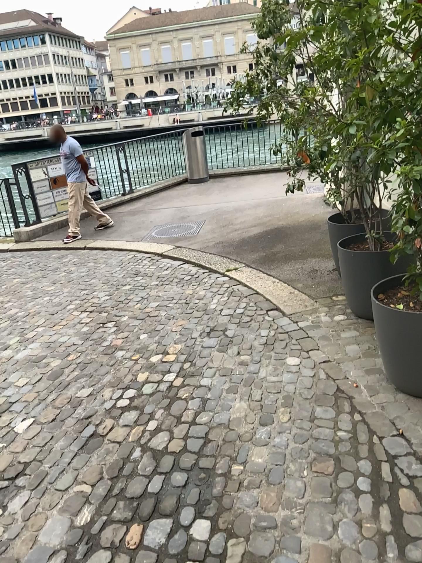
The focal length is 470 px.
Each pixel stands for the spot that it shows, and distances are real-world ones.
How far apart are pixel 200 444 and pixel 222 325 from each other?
1.36m

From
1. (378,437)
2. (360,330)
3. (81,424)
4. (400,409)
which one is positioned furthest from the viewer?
(360,330)

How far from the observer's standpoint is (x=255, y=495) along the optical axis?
6.36ft

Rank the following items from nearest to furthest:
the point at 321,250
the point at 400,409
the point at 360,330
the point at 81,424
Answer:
the point at 400,409 → the point at 81,424 → the point at 360,330 → the point at 321,250

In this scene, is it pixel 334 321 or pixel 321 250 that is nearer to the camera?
pixel 334 321

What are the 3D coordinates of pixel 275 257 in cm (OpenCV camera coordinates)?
(69, -19, 497)

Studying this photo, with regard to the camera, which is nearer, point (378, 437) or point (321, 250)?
point (378, 437)

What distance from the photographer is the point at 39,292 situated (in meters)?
4.77

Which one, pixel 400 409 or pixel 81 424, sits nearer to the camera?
pixel 400 409

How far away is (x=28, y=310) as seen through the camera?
14.2 ft

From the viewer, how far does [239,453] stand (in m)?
2.20

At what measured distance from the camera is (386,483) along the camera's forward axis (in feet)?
6.39

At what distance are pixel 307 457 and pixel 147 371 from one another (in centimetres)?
125

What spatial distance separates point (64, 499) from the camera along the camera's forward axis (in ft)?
6.68

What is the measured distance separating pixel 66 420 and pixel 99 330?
1.20 metres

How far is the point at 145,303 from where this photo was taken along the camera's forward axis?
165 inches

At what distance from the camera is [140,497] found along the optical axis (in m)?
2.00

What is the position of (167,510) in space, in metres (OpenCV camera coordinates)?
(-0.18, 0.97, 1.92)

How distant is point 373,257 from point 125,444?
6.50ft

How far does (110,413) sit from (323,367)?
1291mm

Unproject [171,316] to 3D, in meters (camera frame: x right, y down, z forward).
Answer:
(-0.32, 0.34, 3.85)

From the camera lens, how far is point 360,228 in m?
3.77

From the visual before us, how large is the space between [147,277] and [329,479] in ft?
10.8
